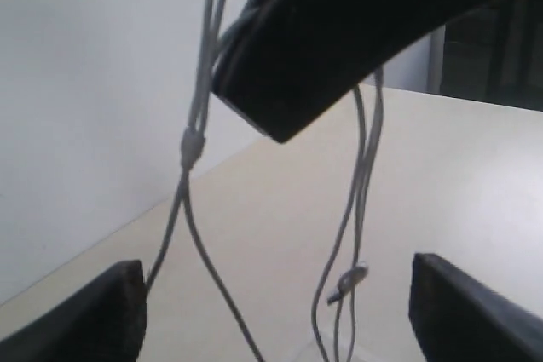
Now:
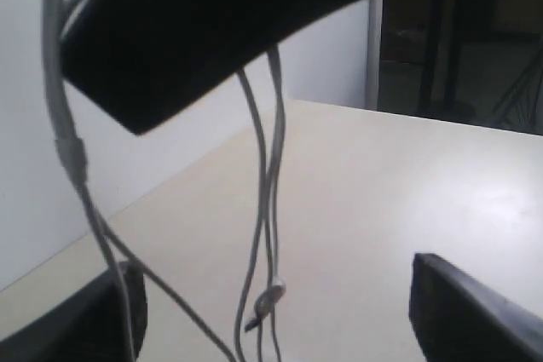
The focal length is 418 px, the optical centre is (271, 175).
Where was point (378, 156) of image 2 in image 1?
[439, 142]
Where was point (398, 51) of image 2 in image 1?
[466, 31]
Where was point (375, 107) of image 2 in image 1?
[439, 90]
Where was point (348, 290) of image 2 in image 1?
[401, 276]
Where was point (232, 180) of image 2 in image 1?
[288, 162]
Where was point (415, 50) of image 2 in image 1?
[485, 30]
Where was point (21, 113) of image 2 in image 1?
[100, 95]
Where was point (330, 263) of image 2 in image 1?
[384, 248]
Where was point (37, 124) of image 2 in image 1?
[113, 105]
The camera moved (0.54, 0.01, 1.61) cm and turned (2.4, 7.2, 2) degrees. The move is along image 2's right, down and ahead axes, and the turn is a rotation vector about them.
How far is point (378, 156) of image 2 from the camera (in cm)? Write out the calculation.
In image 1: (439, 142)
Lens distortion: small
Corrected for the turn = (439, 142) rotated by (-2.4, -7.2, -2) degrees = (379, 156)
Shift in x = 379 − 378 = 1 px, too small to triangulate
Depth ≈ 79.9 cm
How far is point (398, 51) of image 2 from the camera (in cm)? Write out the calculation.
In image 1: (466, 31)
Lens distortion: small
Corrected for the turn = (466, 31) rotated by (-2.4, -7.2, -2) degrees = (399, 51)
Shift in x = 399 − 398 = 1 px, too small to triangulate
Depth ≈ 314.0 cm
